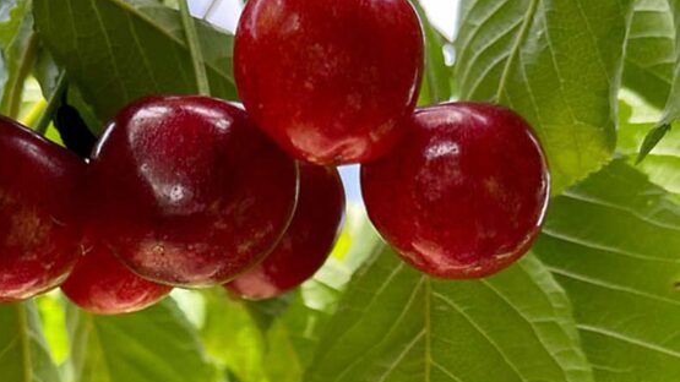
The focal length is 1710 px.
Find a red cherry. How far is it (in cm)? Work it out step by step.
Location: (190, 190)
Edge pixels: (92, 161), (288, 219)
Apparent size = √((288 − 92)² + (219 − 161)²) = 204 px
Real size ≈ 2.4 cm
Distance = focal length × real size / apparent size = 1710 × 2.4 / 204 = 20.1 cm
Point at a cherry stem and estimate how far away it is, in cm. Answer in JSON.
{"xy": [428, 28], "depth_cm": 25.4}
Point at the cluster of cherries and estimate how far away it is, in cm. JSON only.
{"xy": [264, 167], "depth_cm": 20.0}
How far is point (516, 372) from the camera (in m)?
0.240
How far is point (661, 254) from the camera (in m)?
0.248
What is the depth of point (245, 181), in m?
0.197
